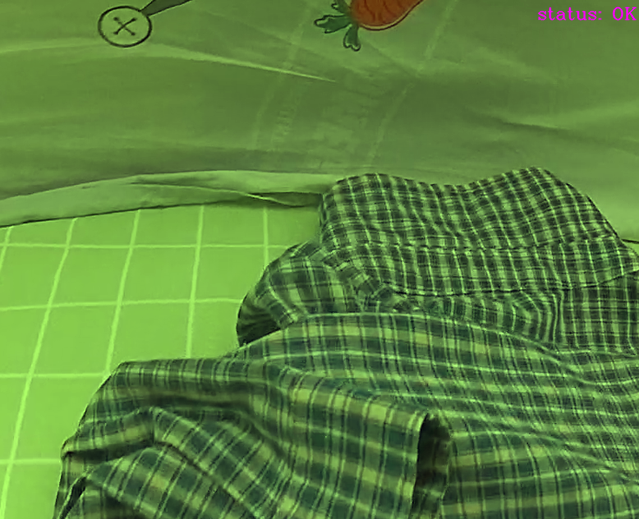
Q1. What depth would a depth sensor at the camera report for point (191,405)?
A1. Approximately 19.5 cm.

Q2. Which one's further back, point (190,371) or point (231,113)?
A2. Point (231,113).

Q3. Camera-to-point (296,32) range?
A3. Approximately 33.1 cm.

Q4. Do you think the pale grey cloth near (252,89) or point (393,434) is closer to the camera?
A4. Point (393,434).

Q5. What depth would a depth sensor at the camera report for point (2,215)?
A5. Approximately 34.7 cm.

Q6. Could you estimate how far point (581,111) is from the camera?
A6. Approximately 38.5 cm.

